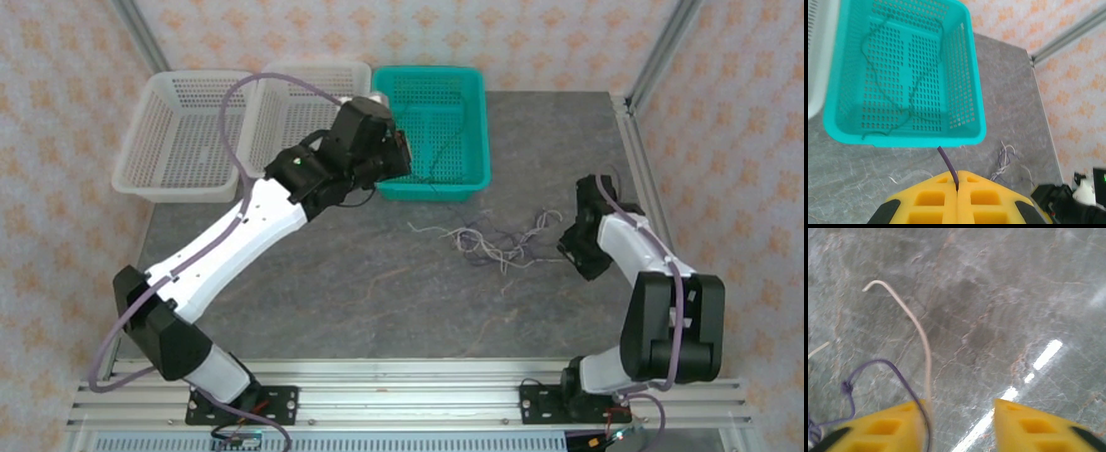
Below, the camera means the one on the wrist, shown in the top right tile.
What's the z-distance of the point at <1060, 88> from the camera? approximately 0.687 meters
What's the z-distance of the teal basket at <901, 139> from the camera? approximately 0.270 meters
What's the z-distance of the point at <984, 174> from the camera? approximately 0.447 meters
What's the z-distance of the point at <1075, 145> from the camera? approximately 0.629 meters
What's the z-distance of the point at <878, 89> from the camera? approximately 0.381 meters
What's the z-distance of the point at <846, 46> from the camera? approximately 0.288 meters
